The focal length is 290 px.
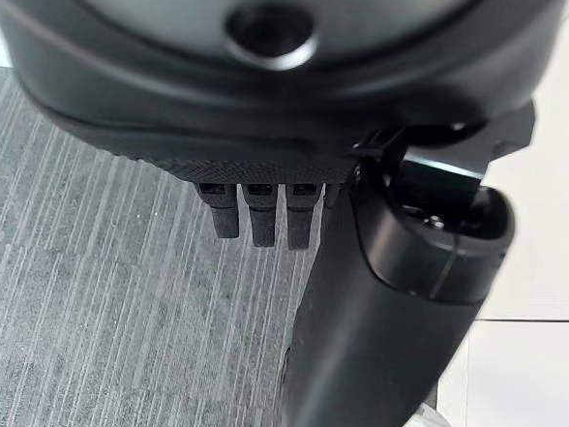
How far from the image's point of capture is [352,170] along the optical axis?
0.240 ft

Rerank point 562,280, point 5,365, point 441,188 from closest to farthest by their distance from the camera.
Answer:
1. point 441,188
2. point 562,280
3. point 5,365

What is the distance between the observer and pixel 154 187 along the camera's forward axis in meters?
0.59

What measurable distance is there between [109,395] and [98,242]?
0.27m

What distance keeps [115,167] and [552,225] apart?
0.72 meters

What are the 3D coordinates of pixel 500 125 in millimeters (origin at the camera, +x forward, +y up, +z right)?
(60, 18, 45)

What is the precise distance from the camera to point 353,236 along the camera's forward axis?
66 millimetres

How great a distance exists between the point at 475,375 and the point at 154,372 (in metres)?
0.55

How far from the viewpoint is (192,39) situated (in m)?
0.05

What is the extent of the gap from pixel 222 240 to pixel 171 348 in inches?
8.32

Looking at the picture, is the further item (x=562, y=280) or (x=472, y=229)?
(x=562, y=280)

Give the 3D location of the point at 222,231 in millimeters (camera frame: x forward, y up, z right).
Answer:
(152, -10, -32)

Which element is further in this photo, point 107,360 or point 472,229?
point 107,360

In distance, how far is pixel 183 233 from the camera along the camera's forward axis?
0.57 m

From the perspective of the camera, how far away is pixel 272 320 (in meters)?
0.55

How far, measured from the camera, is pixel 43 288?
21.44 inches

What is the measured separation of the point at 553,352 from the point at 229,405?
498 mm

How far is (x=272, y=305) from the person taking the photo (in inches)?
21.74

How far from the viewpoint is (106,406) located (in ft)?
1.70

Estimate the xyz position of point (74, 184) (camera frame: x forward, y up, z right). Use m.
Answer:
(0.584, 0.055, -0.403)

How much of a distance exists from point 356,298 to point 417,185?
0.03 meters

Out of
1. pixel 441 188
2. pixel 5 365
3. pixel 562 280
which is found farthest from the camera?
pixel 5 365

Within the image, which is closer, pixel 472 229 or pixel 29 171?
pixel 472 229
